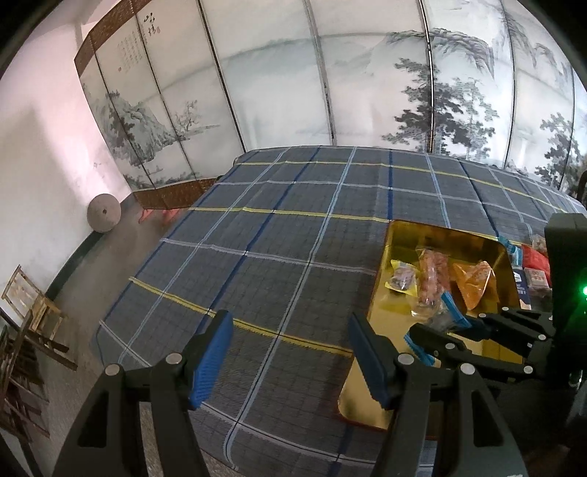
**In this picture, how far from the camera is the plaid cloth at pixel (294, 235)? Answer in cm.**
35.4 cm

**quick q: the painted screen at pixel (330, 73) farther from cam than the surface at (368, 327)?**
yes

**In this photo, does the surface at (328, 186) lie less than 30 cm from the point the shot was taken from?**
no

